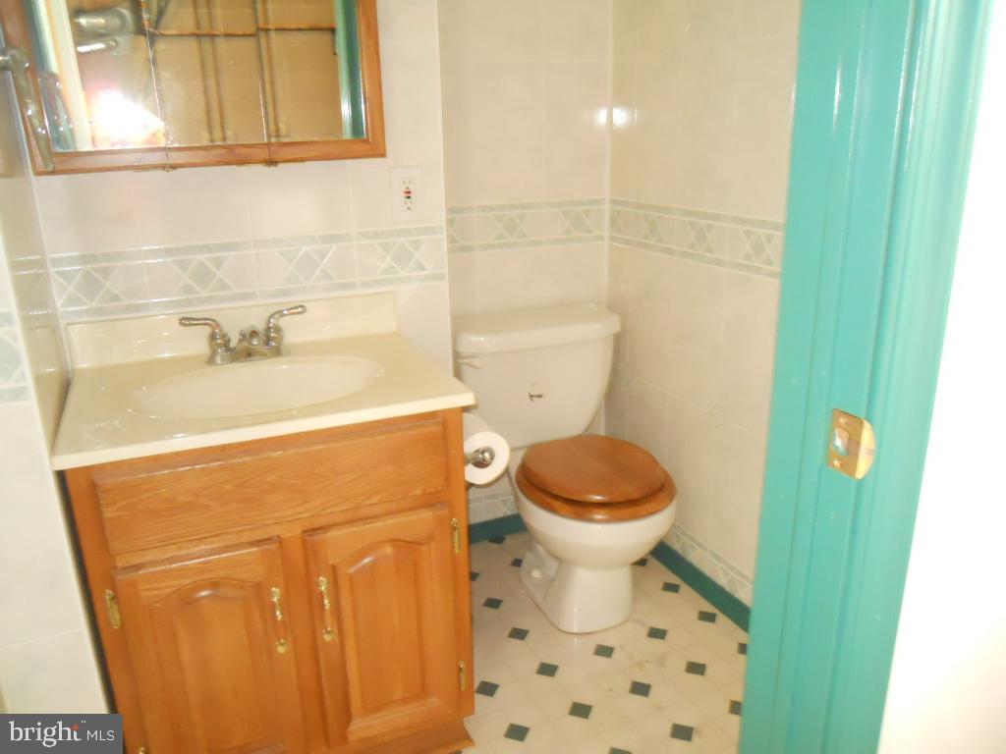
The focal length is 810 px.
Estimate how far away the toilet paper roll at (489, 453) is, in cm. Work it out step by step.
Edge pixels: (474, 412), (473, 486)
True size ≈ 14.1 cm
Size in pixels = √((474 − 473)² + (486 − 412)²) = 74 px
Distance = focal length × true size / size in pixels = 810 × 14.1 / 74 = 154.3 cm
